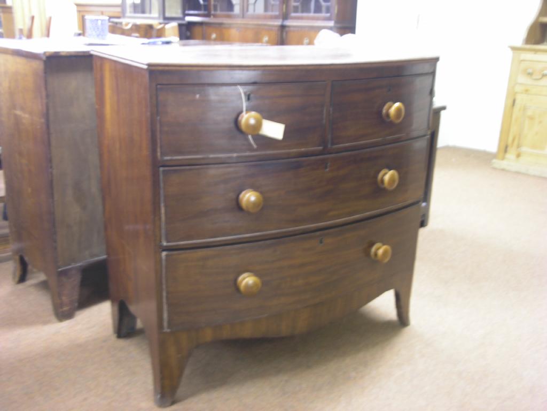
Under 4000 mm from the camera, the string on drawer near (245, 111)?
yes

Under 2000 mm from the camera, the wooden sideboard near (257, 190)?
no

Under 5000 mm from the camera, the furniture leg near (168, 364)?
yes

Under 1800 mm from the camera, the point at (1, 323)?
no

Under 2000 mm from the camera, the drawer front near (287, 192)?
no

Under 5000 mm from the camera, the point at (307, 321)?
yes

